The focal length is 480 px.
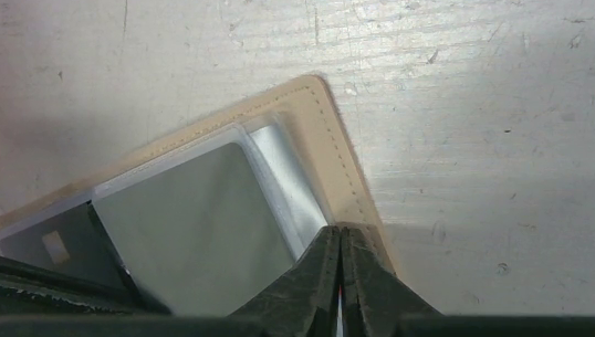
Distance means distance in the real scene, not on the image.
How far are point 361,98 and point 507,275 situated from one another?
0.223 ft

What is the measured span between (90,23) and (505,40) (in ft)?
0.449

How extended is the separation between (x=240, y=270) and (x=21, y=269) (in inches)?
2.53

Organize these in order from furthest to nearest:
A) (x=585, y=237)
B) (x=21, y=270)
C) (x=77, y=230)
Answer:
(x=77, y=230) → (x=21, y=270) → (x=585, y=237)

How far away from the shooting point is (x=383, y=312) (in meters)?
0.080

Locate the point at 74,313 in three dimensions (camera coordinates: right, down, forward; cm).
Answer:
(-6.7, 4.4, 15.1)

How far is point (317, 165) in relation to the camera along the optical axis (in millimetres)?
151

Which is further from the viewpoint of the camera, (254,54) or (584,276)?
(254,54)

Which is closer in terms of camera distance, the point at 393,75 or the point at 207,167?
the point at 393,75

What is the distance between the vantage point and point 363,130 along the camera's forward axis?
0.144 m

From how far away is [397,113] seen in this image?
0.139 meters

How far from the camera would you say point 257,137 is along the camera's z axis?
0.502ft

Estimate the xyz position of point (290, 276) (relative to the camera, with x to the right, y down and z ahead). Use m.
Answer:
(-0.001, 0.022, 0.100)

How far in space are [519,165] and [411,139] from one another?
3.1cm

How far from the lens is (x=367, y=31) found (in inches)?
5.43

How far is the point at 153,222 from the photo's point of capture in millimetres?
170

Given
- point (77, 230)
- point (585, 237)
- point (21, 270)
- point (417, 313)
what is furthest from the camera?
point (77, 230)

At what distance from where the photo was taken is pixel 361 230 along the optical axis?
149mm

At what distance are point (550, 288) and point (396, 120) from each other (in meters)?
0.066

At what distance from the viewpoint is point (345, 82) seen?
0.143 meters

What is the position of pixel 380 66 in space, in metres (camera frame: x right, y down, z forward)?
(0.025, -0.030, 0.138)

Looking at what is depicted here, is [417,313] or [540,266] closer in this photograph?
[417,313]

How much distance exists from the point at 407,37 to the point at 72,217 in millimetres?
134
